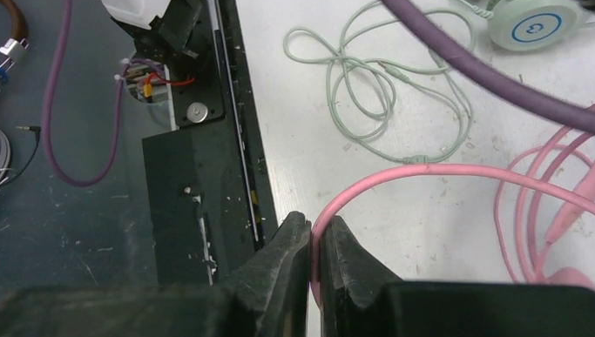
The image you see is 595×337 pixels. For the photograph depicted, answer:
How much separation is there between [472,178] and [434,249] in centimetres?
10.0

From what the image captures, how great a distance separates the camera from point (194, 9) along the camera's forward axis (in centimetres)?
44.5

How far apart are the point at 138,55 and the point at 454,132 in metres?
0.459

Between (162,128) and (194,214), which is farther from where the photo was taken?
(162,128)

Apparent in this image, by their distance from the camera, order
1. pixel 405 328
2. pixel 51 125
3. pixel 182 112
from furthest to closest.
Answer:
1. pixel 51 125
2. pixel 182 112
3. pixel 405 328

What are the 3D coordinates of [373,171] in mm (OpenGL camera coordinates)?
(97, -5, -477)

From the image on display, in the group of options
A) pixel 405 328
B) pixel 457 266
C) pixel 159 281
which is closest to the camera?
pixel 405 328

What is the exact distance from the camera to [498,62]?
47.6 centimetres

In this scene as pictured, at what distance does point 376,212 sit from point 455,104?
171 millimetres

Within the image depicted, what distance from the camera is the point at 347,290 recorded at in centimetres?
7.4

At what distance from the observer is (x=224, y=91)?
1.757ft

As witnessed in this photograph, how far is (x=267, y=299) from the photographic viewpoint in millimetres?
68

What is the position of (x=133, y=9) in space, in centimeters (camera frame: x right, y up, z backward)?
(-16.0, 15.6, -38.2)

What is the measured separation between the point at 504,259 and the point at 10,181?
672 millimetres

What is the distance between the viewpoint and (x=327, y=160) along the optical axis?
492 mm

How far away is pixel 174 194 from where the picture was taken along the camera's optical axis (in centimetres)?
51.6

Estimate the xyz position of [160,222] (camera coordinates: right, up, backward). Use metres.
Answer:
(-0.180, -0.072, -0.511)

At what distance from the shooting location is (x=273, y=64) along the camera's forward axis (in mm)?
535

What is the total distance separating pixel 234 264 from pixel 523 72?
17.48 inches

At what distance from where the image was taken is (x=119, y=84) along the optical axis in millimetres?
561

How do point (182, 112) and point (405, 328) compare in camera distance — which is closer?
point (405, 328)

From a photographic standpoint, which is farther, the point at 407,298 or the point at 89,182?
the point at 89,182

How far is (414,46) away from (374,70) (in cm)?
7.0
